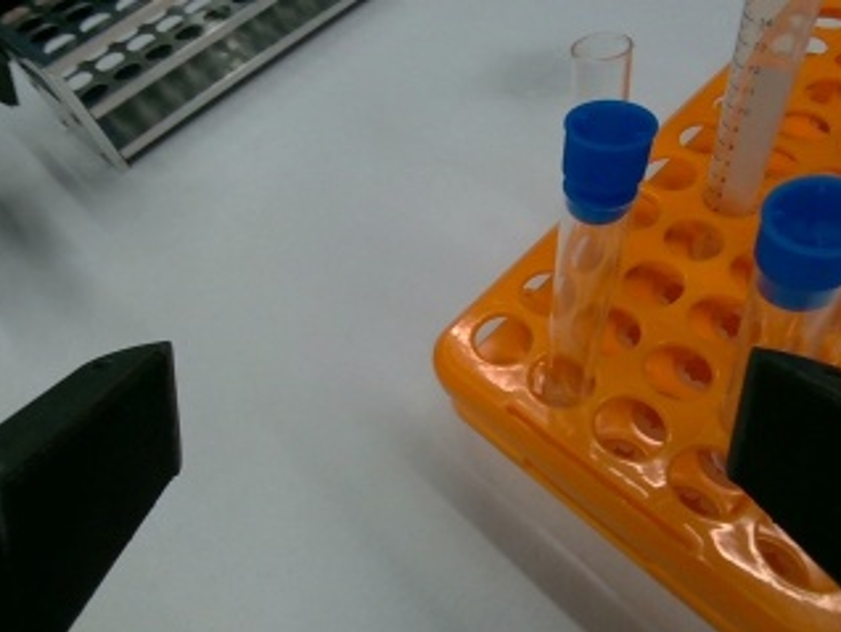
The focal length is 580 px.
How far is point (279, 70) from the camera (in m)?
0.393
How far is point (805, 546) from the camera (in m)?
0.077
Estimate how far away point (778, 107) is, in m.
0.156
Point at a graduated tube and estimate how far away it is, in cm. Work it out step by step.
Position in the image: (747, 115)
Edge pixels: (724, 92), (785, 111)
Size in the image = sqrt((785 - 724)^2 + (111 - 92)^2) = 64 px
True size ≈ 1.7 cm
Depth = focal length * true size / size in the image = 580 * 1.7 / 64 = 15.4 cm
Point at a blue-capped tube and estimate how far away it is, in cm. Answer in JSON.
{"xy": [609, 125], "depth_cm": 10.4}
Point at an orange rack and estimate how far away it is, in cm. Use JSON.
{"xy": [625, 453], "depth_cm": 15.1}
